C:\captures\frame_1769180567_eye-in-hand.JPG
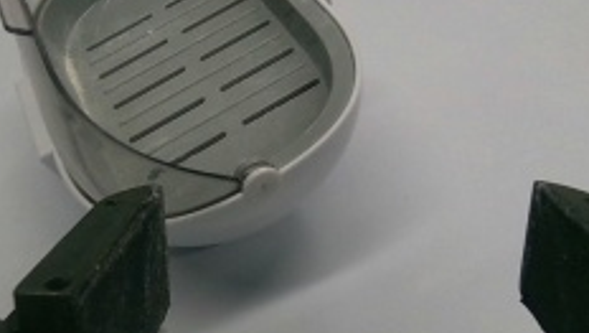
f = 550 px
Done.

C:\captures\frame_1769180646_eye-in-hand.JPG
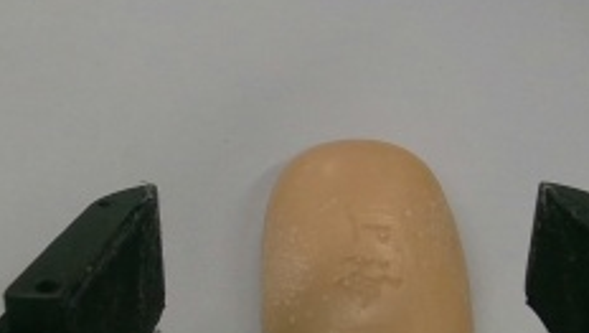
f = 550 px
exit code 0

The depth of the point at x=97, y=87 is 8.7 in.
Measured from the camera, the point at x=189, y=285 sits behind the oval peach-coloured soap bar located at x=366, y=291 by 1.1 in.
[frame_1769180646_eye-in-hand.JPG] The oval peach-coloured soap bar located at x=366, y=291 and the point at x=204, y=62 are 5.0 in apart.
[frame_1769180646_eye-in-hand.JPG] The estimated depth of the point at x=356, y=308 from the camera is 5.5 in.
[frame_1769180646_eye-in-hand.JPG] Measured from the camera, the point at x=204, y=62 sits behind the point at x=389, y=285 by 3.3 in.
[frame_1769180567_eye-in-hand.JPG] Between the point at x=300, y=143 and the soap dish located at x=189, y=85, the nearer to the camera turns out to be the point at x=300, y=143.
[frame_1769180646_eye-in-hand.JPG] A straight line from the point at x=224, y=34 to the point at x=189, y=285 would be 4.5 in long.
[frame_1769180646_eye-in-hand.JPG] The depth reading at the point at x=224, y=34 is 9.3 in.
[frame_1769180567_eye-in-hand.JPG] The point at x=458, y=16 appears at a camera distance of 10.0 in.
